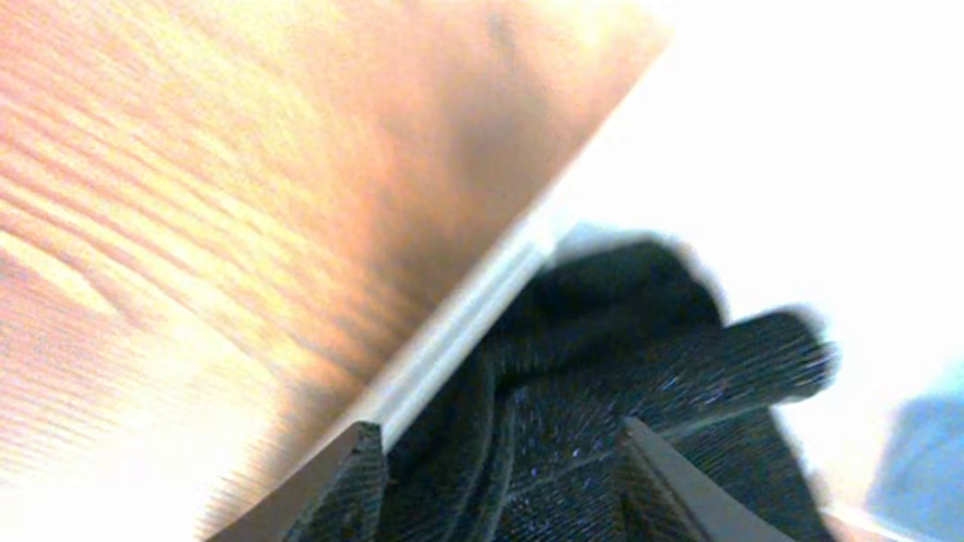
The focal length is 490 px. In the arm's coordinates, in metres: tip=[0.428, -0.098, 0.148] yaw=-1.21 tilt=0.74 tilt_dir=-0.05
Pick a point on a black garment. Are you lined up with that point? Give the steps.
Black garment: at (681, 383)
Where the gripper would land if lowered vertically: (373, 401)
Gap right in the image ≈ 0.123 m
Gap up in the image ≈ 0.010 m
Image right, in the arm's axes = (cos(yaw), sin(yaw)) = (cos(-1.21), sin(-1.21)) = (0.353, -0.936)
Image up, in the arm's axes = (-sin(yaw), cos(yaw)) = (0.936, 0.353)
Move = gap right × image right + gap up × image up = 0.123 × (0.353, -0.936) + 0.010 × (0.936, 0.353) = (0.053, -0.112) m
Target = tip + move = (0.428, -0.098) + (0.053, -0.112) = (0.481, -0.210) m
Length of the move = √(0.053² + (-0.112)²) = 0.124 m
Lined up (within 0.02 m)? 0.124 ≥ 0.02, so no
